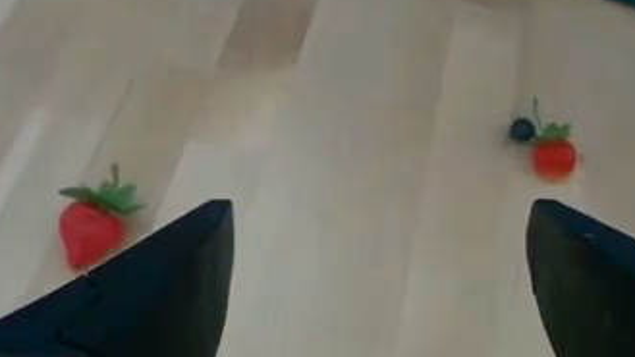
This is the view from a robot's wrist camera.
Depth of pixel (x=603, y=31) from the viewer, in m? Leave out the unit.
0.427

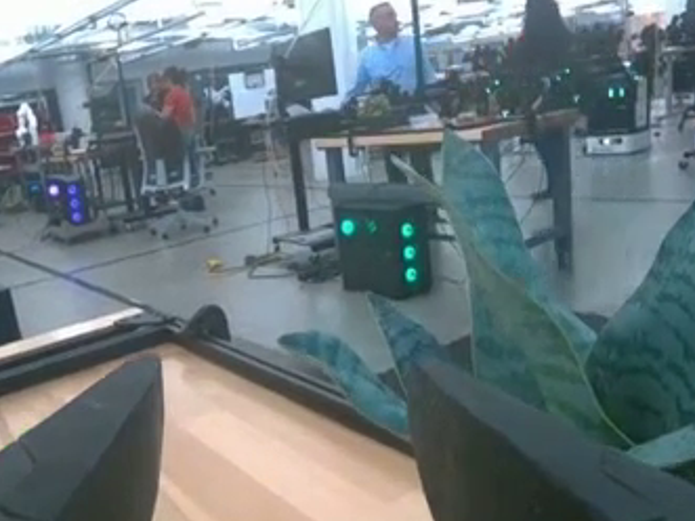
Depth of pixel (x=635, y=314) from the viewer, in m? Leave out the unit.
0.243

